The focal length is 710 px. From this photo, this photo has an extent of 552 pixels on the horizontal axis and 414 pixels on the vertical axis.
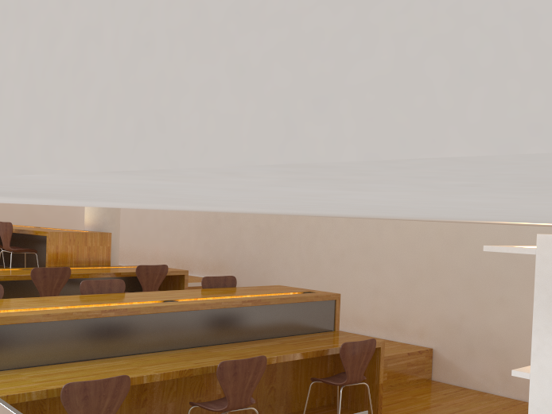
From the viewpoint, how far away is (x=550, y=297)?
71.5 inches

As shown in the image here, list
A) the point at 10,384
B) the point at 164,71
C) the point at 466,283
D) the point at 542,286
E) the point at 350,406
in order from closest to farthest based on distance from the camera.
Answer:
1. the point at 164,71
2. the point at 542,286
3. the point at 10,384
4. the point at 350,406
5. the point at 466,283

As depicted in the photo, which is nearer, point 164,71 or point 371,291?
point 164,71

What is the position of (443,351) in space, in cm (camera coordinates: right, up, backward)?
(163, -141, -683)

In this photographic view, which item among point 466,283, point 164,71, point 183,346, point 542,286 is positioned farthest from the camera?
point 466,283

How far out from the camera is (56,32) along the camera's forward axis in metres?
0.25

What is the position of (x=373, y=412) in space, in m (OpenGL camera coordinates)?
(0.77, -1.63, -5.53)

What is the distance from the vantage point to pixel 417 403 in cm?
598

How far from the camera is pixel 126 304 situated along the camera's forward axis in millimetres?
4795

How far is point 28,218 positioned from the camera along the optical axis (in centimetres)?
1111

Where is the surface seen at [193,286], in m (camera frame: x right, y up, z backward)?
(-1.03, -1.00, -8.80)

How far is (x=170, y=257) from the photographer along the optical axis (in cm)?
1020

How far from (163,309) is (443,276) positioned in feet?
10.5

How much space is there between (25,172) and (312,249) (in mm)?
7922

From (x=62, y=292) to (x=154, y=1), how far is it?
7.75 metres

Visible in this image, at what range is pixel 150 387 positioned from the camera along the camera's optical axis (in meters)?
4.61

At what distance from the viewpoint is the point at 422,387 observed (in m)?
6.58

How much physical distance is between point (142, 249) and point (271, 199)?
34.4 ft

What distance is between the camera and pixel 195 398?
16.0 ft

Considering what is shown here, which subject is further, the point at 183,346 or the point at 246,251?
the point at 246,251

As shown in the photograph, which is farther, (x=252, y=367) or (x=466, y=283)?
(x=466, y=283)

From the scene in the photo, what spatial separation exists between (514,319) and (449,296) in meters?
0.68

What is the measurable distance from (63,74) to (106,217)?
332 inches
